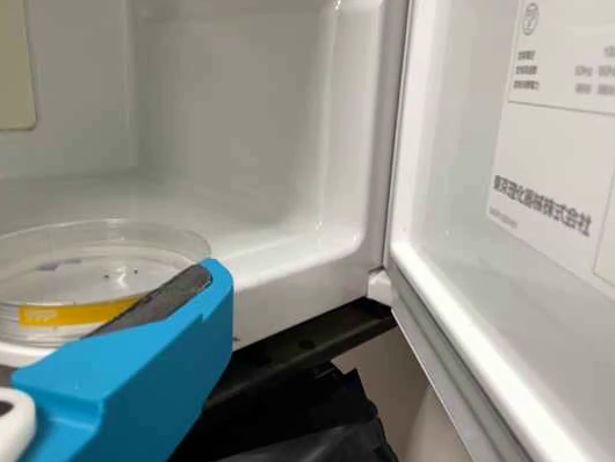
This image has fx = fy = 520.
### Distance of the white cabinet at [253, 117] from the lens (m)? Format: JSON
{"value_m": 0.326}

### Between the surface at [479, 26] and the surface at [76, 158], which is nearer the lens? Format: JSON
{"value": "surface at [479, 26]"}

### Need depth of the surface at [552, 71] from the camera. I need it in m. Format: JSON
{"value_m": 0.131}

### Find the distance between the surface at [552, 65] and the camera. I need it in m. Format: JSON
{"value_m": 0.131}

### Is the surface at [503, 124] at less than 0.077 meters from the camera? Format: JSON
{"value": false}

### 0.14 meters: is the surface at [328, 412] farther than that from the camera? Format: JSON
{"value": true}

